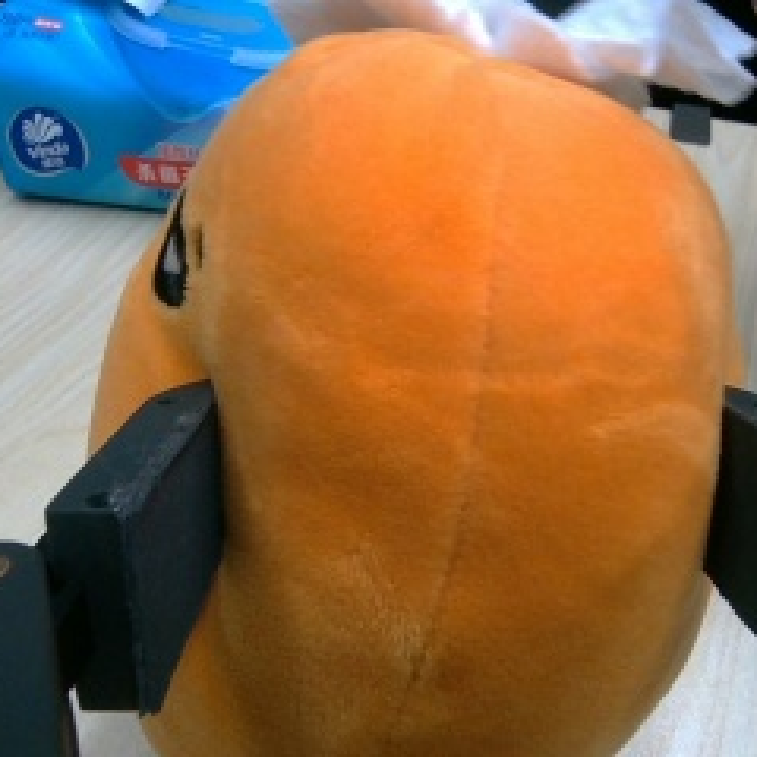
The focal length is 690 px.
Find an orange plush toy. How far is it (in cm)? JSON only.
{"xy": [433, 269], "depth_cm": 7.1}
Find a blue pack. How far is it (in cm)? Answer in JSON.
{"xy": [108, 83], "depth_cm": 26.1}
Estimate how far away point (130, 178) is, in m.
0.281
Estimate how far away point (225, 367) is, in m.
0.081
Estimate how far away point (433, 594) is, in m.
0.072
